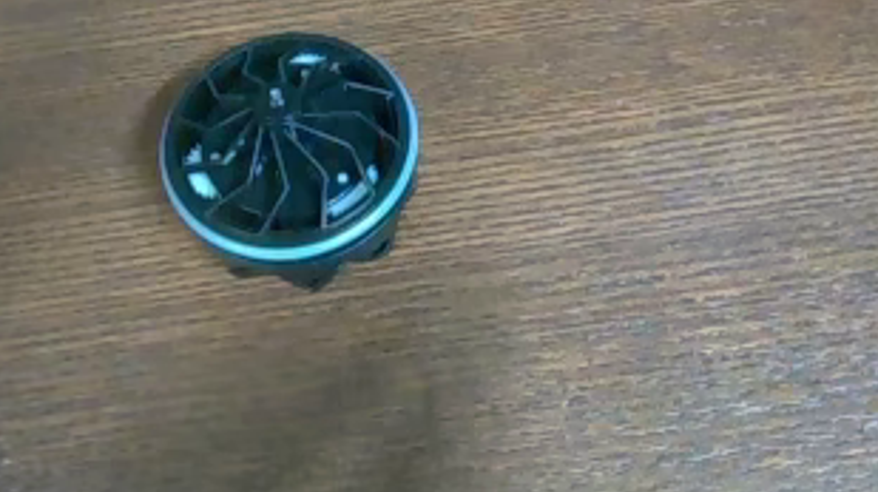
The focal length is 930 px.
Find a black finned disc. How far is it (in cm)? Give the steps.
Location: (288, 160)
Edges: (163, 150), (416, 150)
Apparent size = 416 - 163 = 253 px
Physical size ≈ 5.2 cm
Depth = focal length * physical size / apparent size = 930 * 5.2 / 253 = 19.1 cm
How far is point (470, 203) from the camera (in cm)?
20.5
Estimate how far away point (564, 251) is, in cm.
19.8
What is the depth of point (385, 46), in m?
0.23
